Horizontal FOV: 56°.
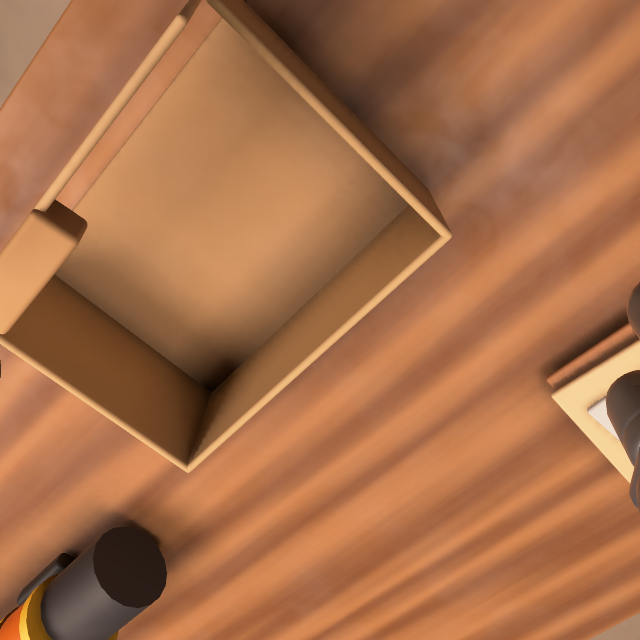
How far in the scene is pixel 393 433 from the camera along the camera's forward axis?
1.244ft

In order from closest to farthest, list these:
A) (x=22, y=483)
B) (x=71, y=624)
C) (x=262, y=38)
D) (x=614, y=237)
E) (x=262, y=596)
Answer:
(x=262, y=38), (x=614, y=237), (x=71, y=624), (x=22, y=483), (x=262, y=596)

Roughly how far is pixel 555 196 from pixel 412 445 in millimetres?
175

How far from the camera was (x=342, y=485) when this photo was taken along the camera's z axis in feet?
1.312

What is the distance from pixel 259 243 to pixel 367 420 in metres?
0.133

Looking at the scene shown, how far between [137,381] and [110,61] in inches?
6.34

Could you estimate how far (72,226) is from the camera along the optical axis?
17.4cm

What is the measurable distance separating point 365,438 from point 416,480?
4.9 centimetres

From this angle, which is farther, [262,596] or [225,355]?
[262,596]

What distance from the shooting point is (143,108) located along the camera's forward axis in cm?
29.3

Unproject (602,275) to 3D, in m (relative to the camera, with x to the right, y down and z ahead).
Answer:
(0.155, -0.024, 0.327)

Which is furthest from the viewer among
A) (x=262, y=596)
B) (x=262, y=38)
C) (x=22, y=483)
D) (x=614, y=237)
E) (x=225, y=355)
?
(x=262, y=596)

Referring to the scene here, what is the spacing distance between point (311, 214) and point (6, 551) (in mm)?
342

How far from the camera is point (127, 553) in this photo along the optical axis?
39.7 centimetres

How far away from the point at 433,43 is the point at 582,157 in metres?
0.094

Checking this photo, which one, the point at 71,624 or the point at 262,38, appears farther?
the point at 71,624

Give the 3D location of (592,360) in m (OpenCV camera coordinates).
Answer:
(0.154, 0.023, 0.337)

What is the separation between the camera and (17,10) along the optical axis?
3.199 ft

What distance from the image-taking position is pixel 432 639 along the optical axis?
1.541 ft

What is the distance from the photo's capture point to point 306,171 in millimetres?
303

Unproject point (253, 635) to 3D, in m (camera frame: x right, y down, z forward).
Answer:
(-0.053, 0.251, 0.473)

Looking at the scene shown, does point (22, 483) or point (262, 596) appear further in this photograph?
point (262, 596)

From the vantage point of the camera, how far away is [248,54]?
0.279 metres
